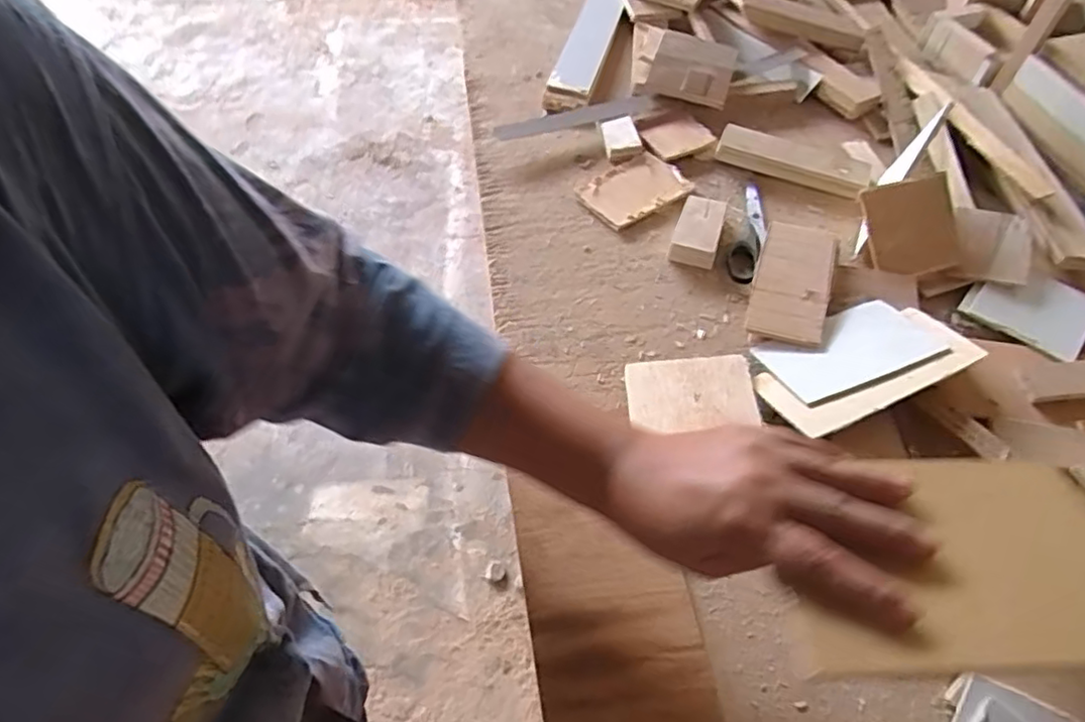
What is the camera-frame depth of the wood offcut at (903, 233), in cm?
54.3
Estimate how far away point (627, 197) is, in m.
0.598
